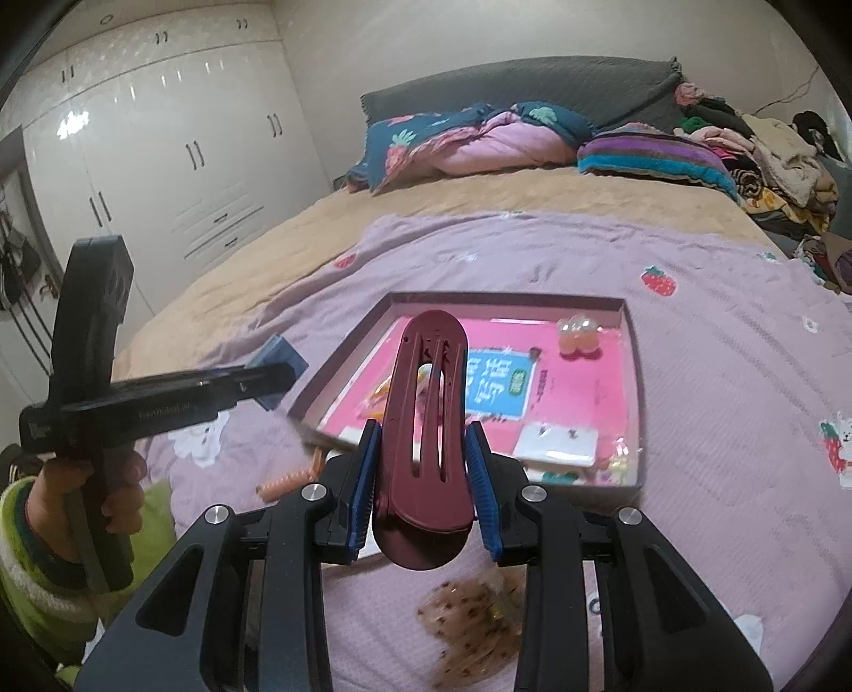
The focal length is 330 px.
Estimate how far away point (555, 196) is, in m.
0.762
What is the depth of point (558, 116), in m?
0.955
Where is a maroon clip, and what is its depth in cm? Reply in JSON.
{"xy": [424, 505], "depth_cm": 8.6}
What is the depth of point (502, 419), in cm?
27.8
